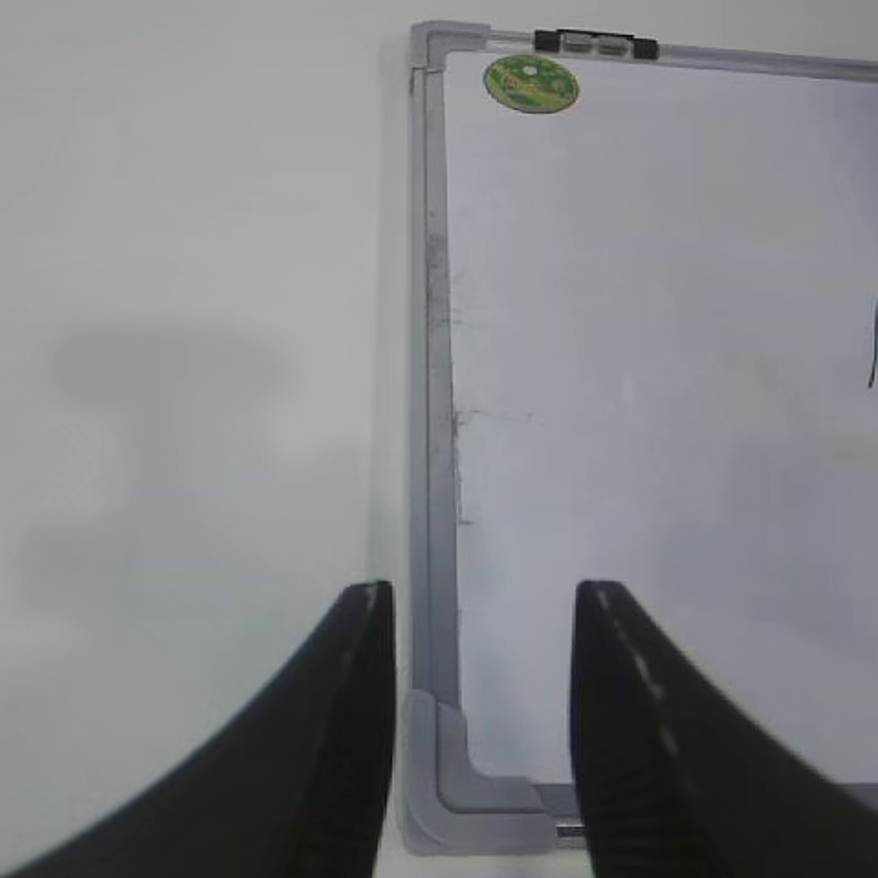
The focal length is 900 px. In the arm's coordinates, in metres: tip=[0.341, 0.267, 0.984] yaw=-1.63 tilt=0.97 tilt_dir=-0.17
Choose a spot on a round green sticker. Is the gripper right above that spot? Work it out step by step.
Round green sticker: at (530, 83)
Going straight down, the gripper lands at: (380, 849)
Gap right in the image ≈ 0.056 m
Gap up in the image ≈ 0.370 m
Image right, in the arm's axes = (cos(yaw), sin(yaw)) = (cos(-1.63), sin(-1.63)) = (-0.059, -0.998)
Image up, in the arm's axes = (-sin(yaw), cos(yaw)) = (0.998, -0.059)
Move = gap right * image right + gap up * image up = 0.056 * (-0.059, -0.998) + 0.370 * (0.998, -0.059) = (0.366, -0.078) m
New position = tip + move = (0.341, 0.267) + (0.366, -0.078) = (0.707, 0.189) m
Distance to move = sqrt(0.366^2 + (-0.078)^2) = 0.374 m
Lined up (within 0.02 m)? 0.374 >= 0.02, so no
